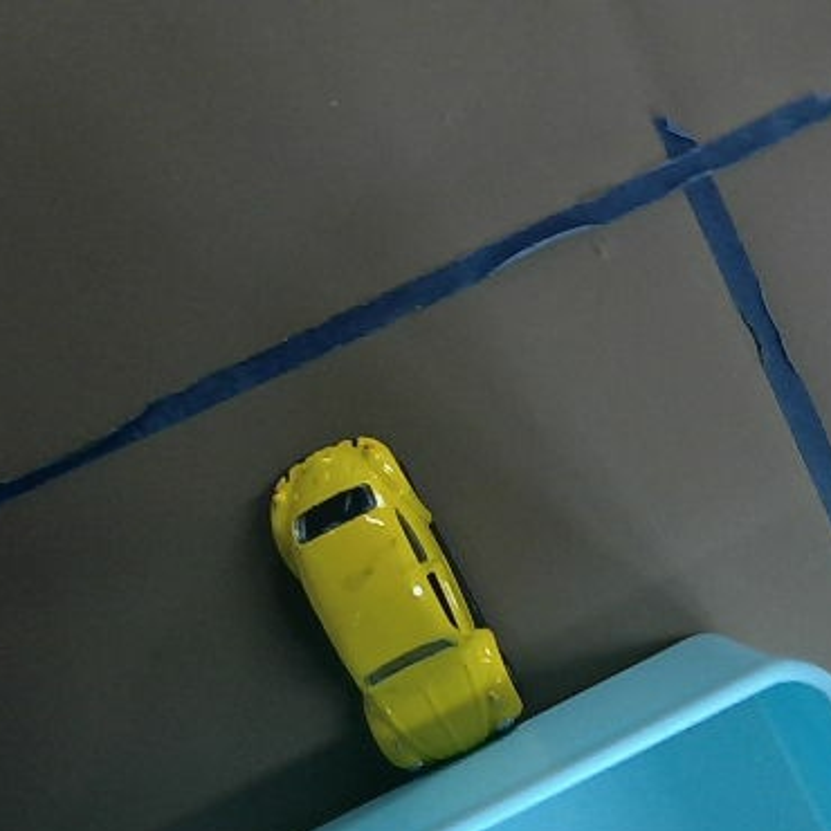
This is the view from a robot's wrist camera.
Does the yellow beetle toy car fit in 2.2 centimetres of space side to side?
no

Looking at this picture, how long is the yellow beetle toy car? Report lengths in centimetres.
approx. 10.4 centimetres

